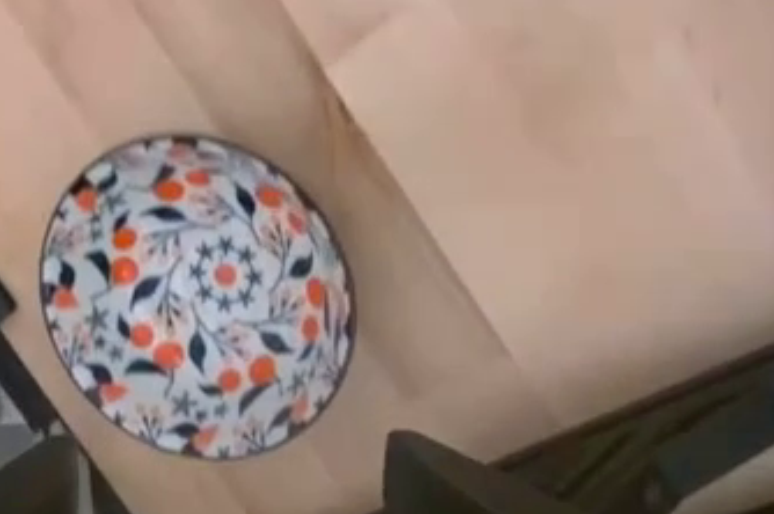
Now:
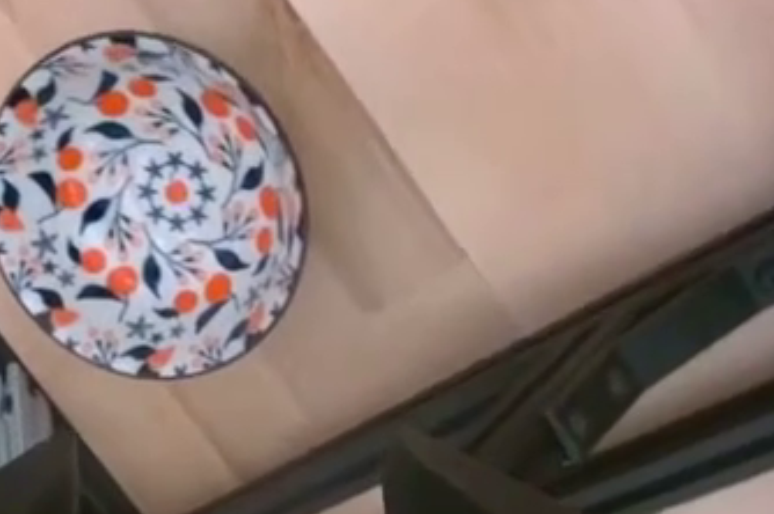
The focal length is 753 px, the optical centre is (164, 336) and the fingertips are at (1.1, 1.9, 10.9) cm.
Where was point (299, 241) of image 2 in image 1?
[346, 339]
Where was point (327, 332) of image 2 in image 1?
[367, 415]
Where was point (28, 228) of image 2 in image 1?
[82, 305]
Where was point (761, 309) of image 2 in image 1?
out of view
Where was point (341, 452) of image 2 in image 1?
out of view
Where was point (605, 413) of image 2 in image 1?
out of view
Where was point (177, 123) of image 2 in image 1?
[229, 211]
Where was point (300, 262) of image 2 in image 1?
[345, 360]
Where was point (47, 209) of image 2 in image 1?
[100, 286]
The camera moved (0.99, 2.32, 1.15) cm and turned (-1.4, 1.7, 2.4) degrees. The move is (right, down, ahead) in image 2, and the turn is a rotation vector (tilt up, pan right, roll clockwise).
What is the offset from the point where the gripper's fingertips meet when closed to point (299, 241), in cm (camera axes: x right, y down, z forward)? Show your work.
Same point in image 1: (346, 339)
Lens distortion: small
With the camera's turn undone = (346, 339) rotated by (1.4, -1.7, -2.4) degrees = (322, 314)
Shift in y = 314 − 241 = 73 px
Pixels from centre = 314 − 336 = -22 px
Depth = (focal length × move down − pixels from centre × move ahead) ÷ shift = (753 × 2.32 − (-22) × 1.15) ÷ 73 = (1746.96 − (-25.3)) ÷ 73 = 1772.26 ÷ 73 = 24.3 cm
Right of the camera = (x − centre x) × depth ÷ focal length = (299 − 164) × 24.3 ÷ 753 = 4.4 cm
Down from the camera = (y − centre y) × depth ÷ focal length = (241 − 336) × 24.3 ÷ 753 = -3.1 cm
Offset = (right, down, depth) − fingertips = (4.4, -3.1, 24.3) − (1.1, 1.9, 10.9) = (3.3, -5.0, 13.4) cm
Between the fingers? no
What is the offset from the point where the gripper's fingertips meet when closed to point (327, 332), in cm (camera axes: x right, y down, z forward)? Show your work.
Same point in image 1: (367, 415)
Lens distortion: small
With the camera's turn undone = (367, 415) rotated by (1.4, -1.7, -2.4) degrees = (346, 388)
Shift in y = 388 − 332 = 56 px
Pixels from centre = 388 − 336 = 52 px
Depth = (focal length × move down − pixels from centre × move ahead) ÷ shift = (753 × 2.32 − 52 × 1.15) ÷ 56 = (1746.96 − 59.8) ÷ 56 = 1687.16 ÷ 56 = 30.1 cm
Right of the camera = (x − centre x) × depth ÷ focal length = (327 − 164) × 30.1 ÷ 753 = 6.5 cm
Down from the camera = (y − centre y) × depth ÷ focal length = (332 − 336) × 30.1 ÷ 753 = -0.2 cm
Offset = (right, down, depth) − fingertips = (6.5, -0.2, 30.1) − (1.1, 1.9, 10.9) = (5.4, -2.1, 19.2) cm
Between the fingers? no
